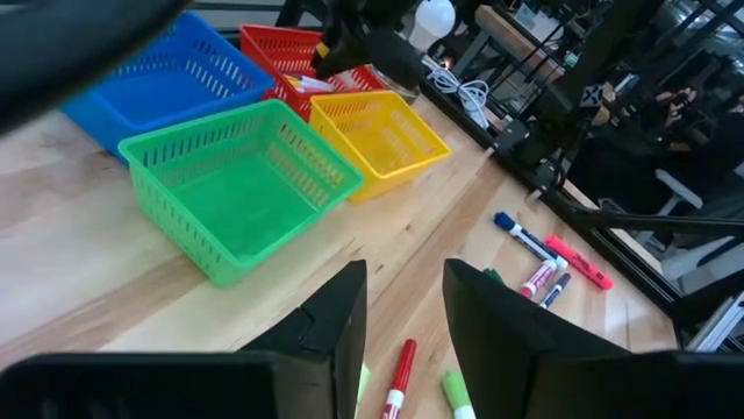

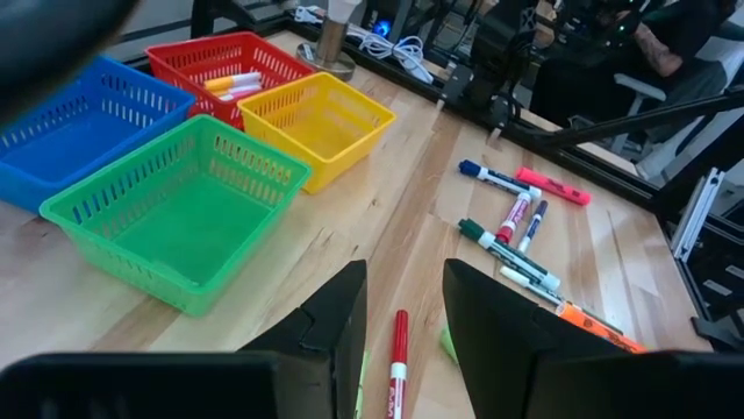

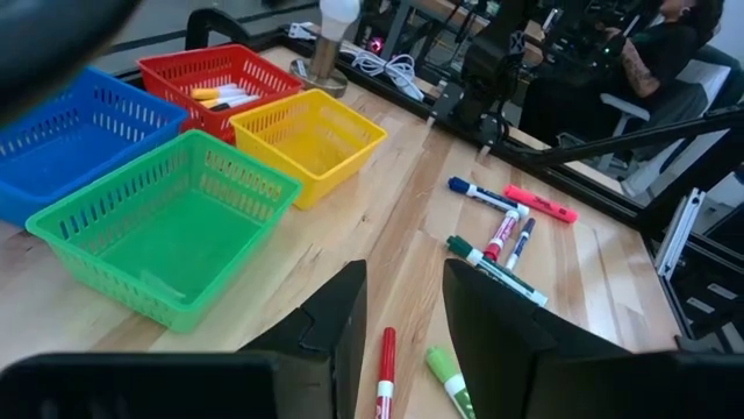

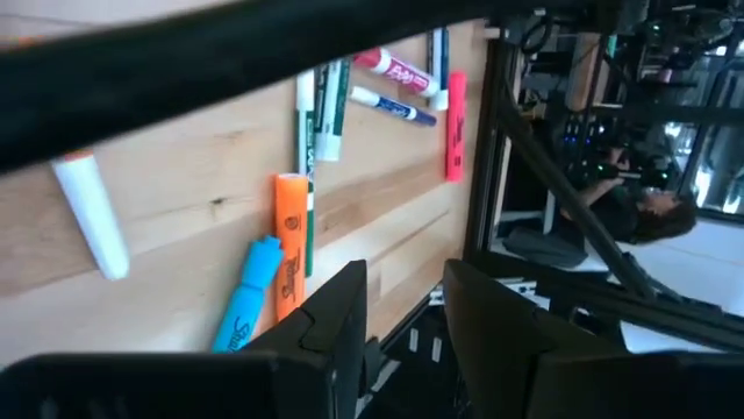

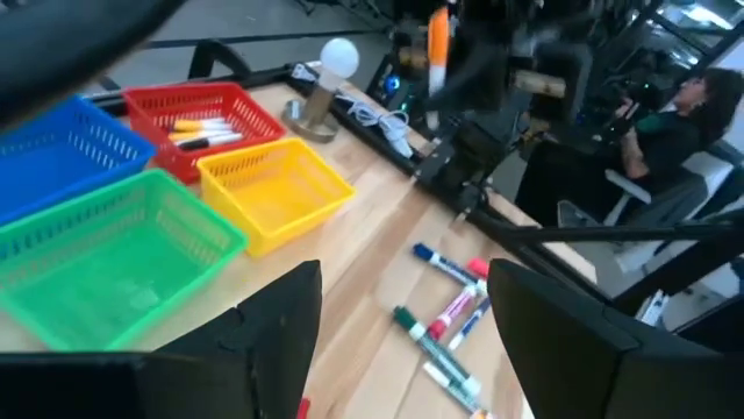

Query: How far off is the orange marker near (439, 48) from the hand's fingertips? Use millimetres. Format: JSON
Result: {"value_mm": 257}
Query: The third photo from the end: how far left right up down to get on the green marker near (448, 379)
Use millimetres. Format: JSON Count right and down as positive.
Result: {"right_mm": 47, "down_mm": 168}
